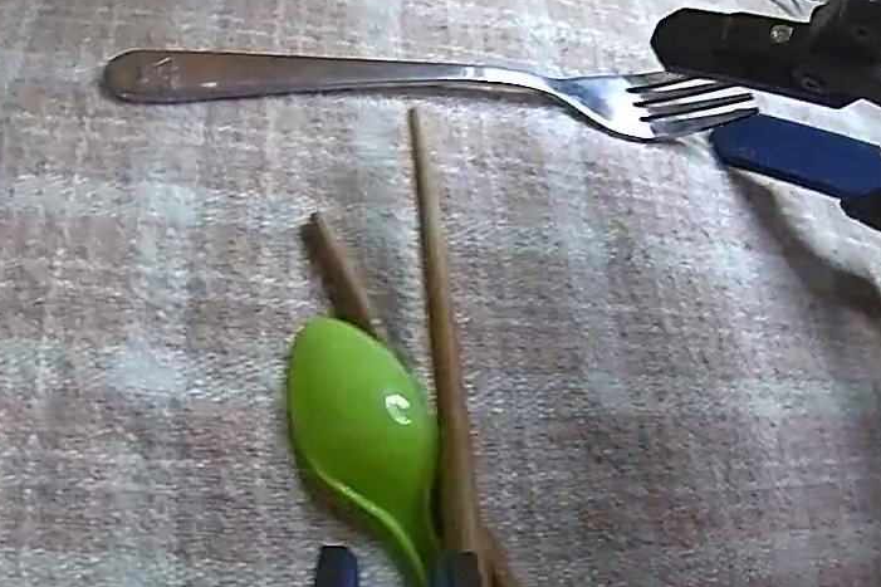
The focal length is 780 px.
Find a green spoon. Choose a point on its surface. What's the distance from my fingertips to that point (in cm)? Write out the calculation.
Where the fingertips would meet: at (390, 582), depth ≈ 13.1 cm
Green spoon: at (362, 426), depth ≈ 13.8 cm
Forward = object depth - fingertip depth = 13.8 - 13.1 = 0.7 cm
Right of the fingertips ≈ -0.5 cm
Down from the fingertips ≈ -2.6 cm
Distance = sqrt(forward^2 + right^2 + down^2) = sqrt(0.7^2 + (-0.5)^2 + (-2.6)^2) = 2.7 cm
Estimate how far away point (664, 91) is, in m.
0.208
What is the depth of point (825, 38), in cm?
12.9
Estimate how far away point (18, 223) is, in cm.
14.5
